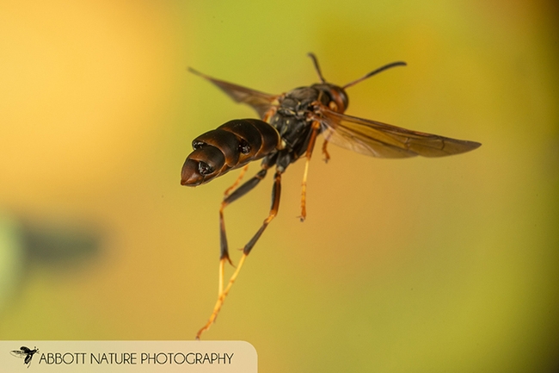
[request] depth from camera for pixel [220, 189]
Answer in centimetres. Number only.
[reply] 7.8
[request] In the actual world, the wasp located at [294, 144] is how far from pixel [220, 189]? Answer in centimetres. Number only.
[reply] 1.1
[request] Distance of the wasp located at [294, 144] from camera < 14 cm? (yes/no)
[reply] Yes.
